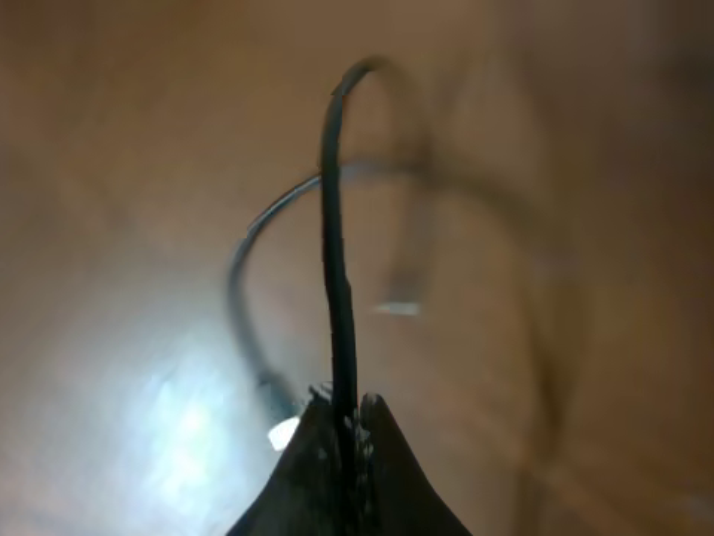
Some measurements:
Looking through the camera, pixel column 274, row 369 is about 30 cm away.
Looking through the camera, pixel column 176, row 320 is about 30 cm away.
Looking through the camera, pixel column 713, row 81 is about 29 cm away.
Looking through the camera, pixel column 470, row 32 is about 29 cm away.
